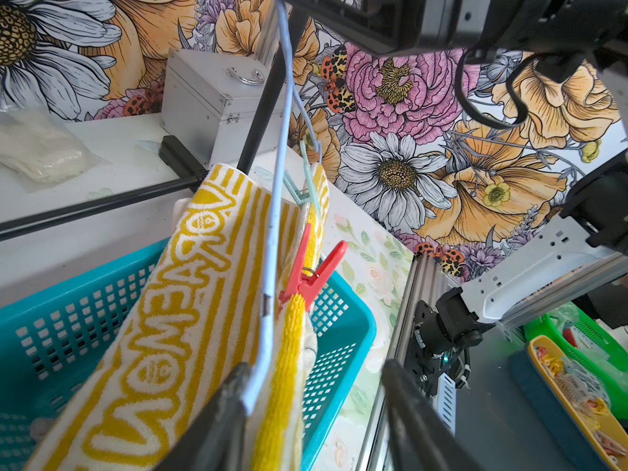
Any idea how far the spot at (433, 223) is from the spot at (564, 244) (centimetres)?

42.4 centimetres

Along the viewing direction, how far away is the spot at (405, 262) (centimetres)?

72.5 centimetres

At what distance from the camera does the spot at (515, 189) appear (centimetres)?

63.8 centimetres

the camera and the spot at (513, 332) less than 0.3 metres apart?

nope

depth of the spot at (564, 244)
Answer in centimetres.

34.5 centimetres

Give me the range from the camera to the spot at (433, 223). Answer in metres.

0.767 metres

